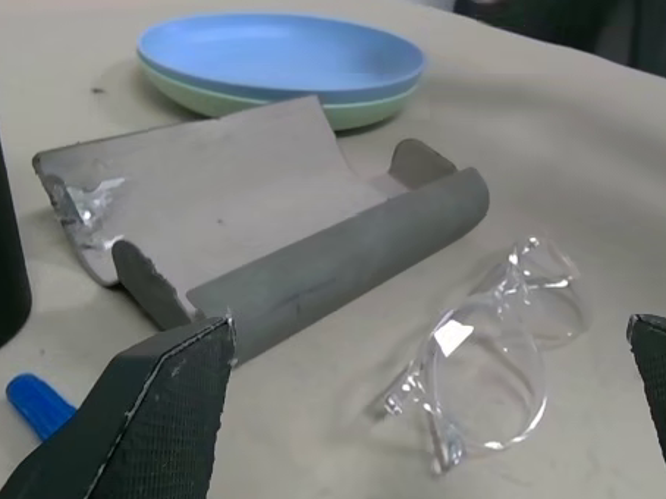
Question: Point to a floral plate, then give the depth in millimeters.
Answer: not in this picture

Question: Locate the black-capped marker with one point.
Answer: not in this picture

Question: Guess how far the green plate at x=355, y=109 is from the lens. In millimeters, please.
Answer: 318 mm

